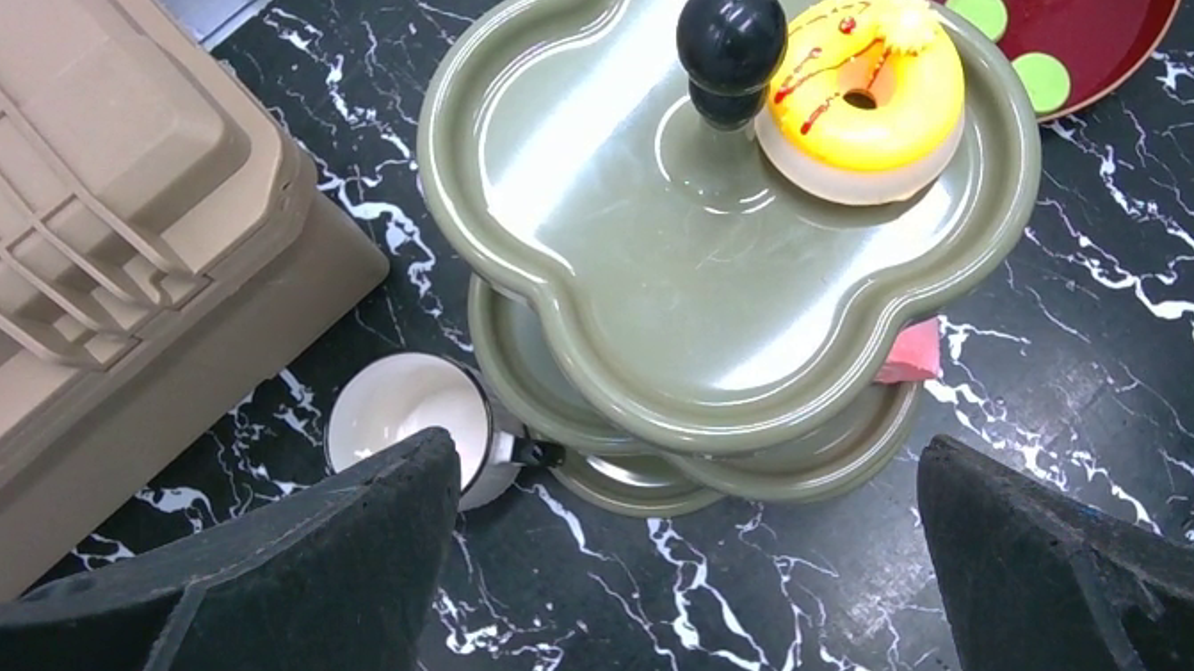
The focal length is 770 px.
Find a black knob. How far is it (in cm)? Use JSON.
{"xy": [730, 31], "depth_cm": 19.0}
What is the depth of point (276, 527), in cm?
9.4
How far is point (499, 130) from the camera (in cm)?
26.2
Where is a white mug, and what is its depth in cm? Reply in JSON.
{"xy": [410, 394], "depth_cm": 39.9}
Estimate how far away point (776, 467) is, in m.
0.337
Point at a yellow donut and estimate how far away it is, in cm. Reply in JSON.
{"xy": [865, 88], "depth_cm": 24.2}
